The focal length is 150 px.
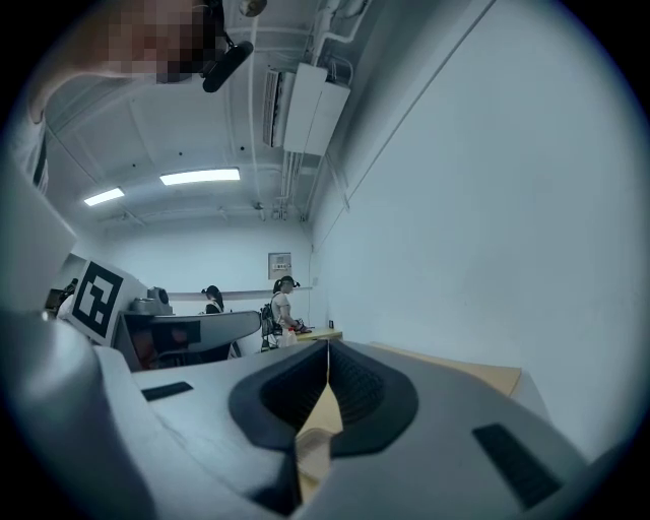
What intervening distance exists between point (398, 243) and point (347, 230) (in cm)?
78.9

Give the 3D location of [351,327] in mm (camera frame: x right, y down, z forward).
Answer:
(266, 714, 1601)

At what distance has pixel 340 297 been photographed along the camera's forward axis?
1895 millimetres

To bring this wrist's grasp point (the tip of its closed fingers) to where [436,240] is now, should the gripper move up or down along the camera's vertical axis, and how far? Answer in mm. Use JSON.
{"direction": "up", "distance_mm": 166}

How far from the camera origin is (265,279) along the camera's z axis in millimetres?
2905

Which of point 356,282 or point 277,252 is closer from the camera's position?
point 356,282

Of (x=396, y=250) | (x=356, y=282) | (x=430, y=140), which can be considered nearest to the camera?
(x=430, y=140)

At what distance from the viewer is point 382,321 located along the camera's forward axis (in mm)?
1108

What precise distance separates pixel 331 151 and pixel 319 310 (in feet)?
8.810

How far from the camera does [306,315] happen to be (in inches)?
114.38

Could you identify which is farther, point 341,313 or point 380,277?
point 341,313

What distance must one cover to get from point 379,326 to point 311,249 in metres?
2.412

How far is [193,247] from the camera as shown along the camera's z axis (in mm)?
2656

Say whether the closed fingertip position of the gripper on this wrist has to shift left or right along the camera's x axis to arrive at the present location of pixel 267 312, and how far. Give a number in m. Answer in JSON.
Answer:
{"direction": "left", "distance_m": 0.769}

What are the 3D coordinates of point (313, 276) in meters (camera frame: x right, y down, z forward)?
(-0.290, 0.286, 3.067)

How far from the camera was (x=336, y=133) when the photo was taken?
5.780ft

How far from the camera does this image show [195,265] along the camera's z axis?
102.12 inches

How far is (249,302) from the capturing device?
278.1cm

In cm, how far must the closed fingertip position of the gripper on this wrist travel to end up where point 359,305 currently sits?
143.4

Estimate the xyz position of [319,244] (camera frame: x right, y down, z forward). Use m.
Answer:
(-0.150, -0.334, 2.761)

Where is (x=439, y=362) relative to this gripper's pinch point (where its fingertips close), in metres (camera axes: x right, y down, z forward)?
(0.532, 0.416, 0.446)

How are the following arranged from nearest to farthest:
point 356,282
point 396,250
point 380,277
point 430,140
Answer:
point 430,140 < point 396,250 < point 380,277 < point 356,282

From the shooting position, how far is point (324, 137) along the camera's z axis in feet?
4.874

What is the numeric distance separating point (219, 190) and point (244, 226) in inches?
35.63

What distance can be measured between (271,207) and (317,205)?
93.2cm

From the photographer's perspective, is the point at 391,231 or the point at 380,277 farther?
the point at 380,277

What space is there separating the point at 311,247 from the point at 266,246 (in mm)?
950
